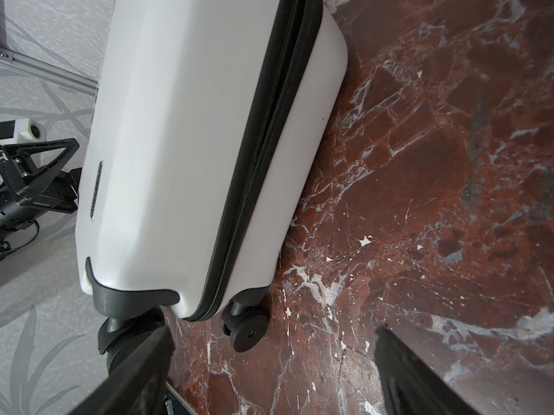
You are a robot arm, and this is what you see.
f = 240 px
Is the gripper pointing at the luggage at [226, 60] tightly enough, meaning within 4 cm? no
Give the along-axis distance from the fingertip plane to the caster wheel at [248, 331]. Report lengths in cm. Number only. 16.2
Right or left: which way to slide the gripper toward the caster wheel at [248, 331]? left
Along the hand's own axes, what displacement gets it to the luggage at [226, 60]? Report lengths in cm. left: 2.8 / up: 9.3 / forward: 13.6
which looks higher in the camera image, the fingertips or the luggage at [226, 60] the luggage at [226, 60]
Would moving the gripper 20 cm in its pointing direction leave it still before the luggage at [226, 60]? no
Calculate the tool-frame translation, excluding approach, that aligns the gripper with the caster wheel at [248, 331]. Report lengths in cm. left: 2.6 / down: 21.2
